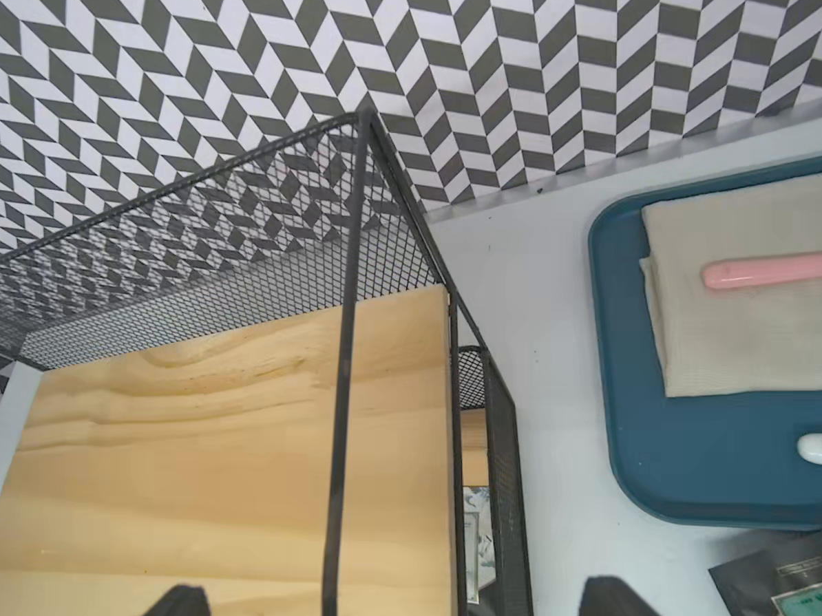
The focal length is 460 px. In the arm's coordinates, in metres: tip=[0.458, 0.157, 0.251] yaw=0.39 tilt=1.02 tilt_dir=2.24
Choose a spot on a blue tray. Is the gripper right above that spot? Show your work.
Blue tray: at (728, 473)
Going straight down, the gripper lands at: (457, 598)
Gap right in the picture ≈ 0.132 m
Gap up in the picture ≈ 0.064 m
Picture right, in the arm's axes = (cos(yaw), sin(yaw)) = (cos(0.39), sin(0.39)) = (0.925, 0.380)
Picture up, in the arm's axes = (-sin(yaw), cos(yaw)) = (-0.380, 0.925)
Move = gap right × picture right + gap up × picture up = 0.132 × (0.925, 0.380) + 0.064 × (-0.380, 0.925) = (0.098, 0.109) m
Target = tip + move = (0.458, 0.157) + (0.098, 0.109) = (0.556, 0.266) m
Length of the move = √(0.098² + 0.109²) = 0.147 m
Lined up (within 0.02 m)? 0.147 ≥ 0.02, so no
